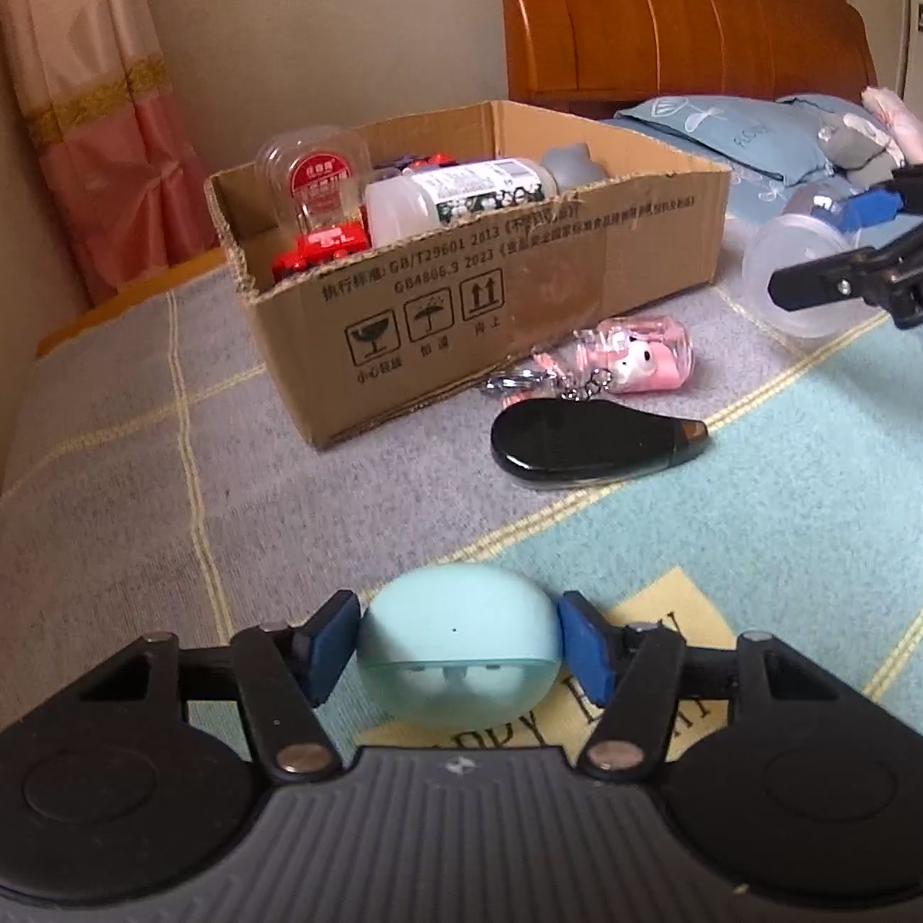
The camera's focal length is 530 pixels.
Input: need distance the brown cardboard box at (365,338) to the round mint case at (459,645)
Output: 11.8 centimetres
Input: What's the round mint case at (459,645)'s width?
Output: 5.4 centimetres
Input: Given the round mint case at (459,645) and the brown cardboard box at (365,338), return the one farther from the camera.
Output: the brown cardboard box
